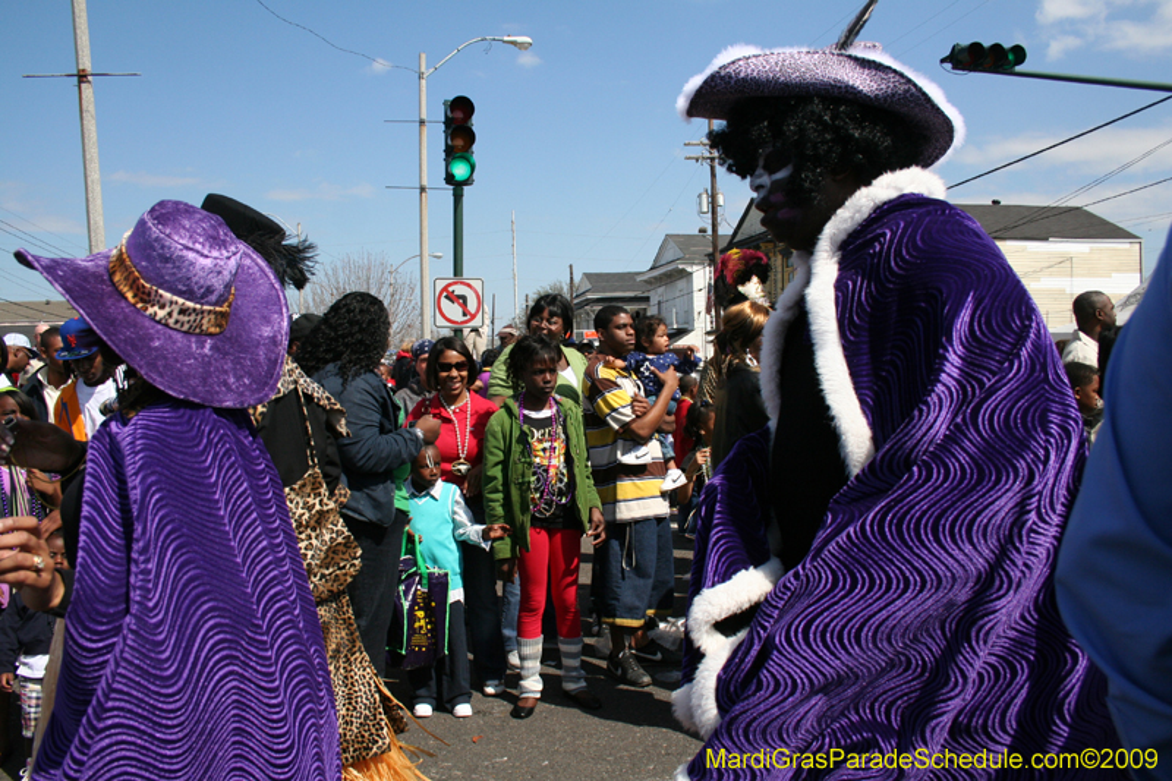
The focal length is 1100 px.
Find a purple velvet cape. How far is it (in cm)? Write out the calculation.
Position in the image: (904, 519)
Edges: (869, 774), (939, 189)
Apparent size = sqrt((939 - 869)**2 + (774 - 189)**2) = 589 px
True size ~ 92.0 cm
Distance = focal length * true size / apparent size = 1100 * 92.0 / 589 = 171.8 cm
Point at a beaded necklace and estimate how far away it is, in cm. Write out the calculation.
Position in the image: (550, 463)
Edges: (550, 397), (550, 513)
Apparent size = 513 - 397 = 116 px
True size ~ 40.9 cm
Distance = focal length * true size / apparent size = 1100 * 40.9 / 116 = 387.8 cm
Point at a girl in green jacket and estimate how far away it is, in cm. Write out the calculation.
Position in the image: (542, 512)
Edges: (531, 336), (531, 714)
Apparent size = 714 - 336 = 378 px
True size ~ 134.8 cm
Distance = focal length * true size / apparent size = 1100 * 134.8 / 378 = 392.3 cm
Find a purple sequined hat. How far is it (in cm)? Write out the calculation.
Position in the image: (828, 79)
Edges: (693, 76), (960, 115)
Apparent size = sqrt((960 - 693)**2 + (115 - 76)**2) = 270 px
True size ~ 48.5 cm
Distance = focal length * true size / apparent size = 1100 * 48.5 / 270 = 197.6 cm
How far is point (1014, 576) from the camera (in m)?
1.66
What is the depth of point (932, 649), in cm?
168.8
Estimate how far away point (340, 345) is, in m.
3.57
